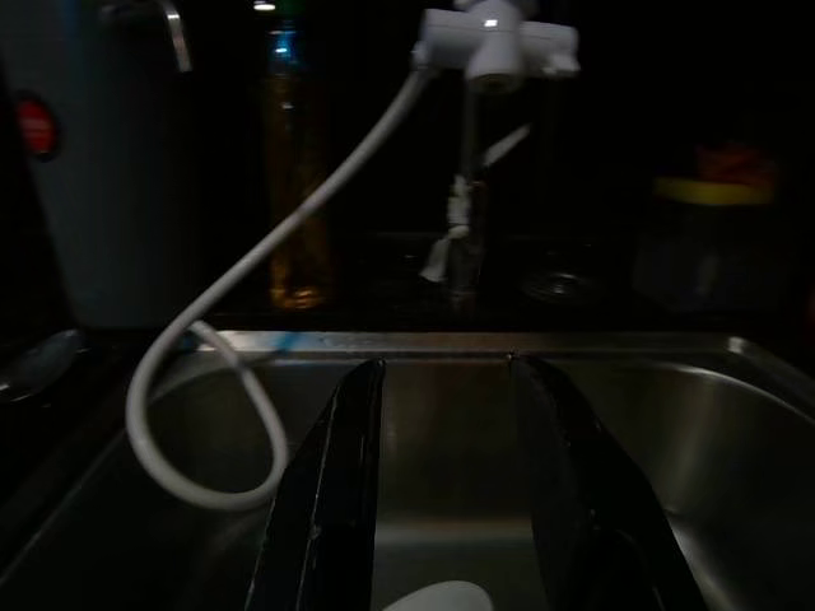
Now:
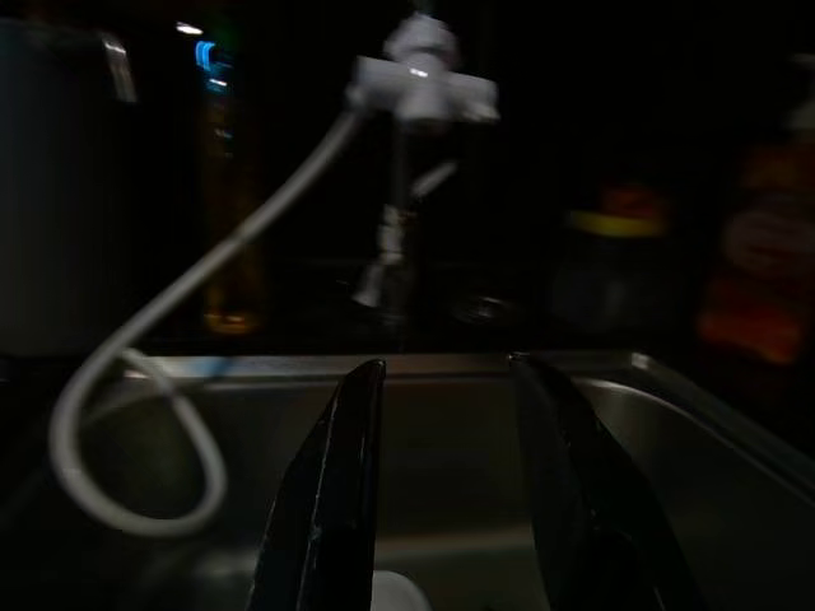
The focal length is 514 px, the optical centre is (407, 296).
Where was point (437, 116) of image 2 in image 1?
[509, 71]
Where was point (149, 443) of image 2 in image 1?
[218, 415]
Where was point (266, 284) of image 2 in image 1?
[331, 259]
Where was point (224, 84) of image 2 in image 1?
[287, 52]
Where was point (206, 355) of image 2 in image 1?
[272, 330]
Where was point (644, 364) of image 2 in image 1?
[741, 349]
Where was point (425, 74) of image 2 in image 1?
[497, 23]
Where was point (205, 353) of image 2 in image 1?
[270, 328]
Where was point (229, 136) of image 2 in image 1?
[291, 107]
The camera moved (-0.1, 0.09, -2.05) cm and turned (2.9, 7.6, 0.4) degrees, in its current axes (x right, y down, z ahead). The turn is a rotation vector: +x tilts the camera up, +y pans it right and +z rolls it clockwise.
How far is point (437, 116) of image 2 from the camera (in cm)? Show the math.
In image 1: (509, 71)
Lens distortion: small
With the camera's turn undone = (509, 71) rotated by (-2.9, -7.6, -0.4) degrees = (437, 104)
Shift in y = 104 - 116 = -12 px
Pixels from centre = 104 - 296 = -192 px
Depth = (focal length * move down - pixels from centre * move ahead) / shift = (514 * 0.09 - (-192) * (-2.05)) / (-12) = (46.26 - 393.6) / (-12) = -347.34 / (-12) = 28.9 cm
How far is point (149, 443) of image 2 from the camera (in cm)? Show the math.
In image 1: (218, 415)
Lens distortion: small
With the camera's turn undone = (218, 415) rotated by (-2.9, -7.6, -0.4) degrees = (134, 453)
Shift in x = 134 - 149 = -15 px
Pixels from centre = 134 - 407 = -273 px
Depth = (focal length * move right - pixels from centre * move ahead) / shift = (514 * (-0.1) - (-273) * (-2.05)) / (-15) = (-51.4 - 559.65) / (-15) = -611.05 / (-15) = 40.7 cm
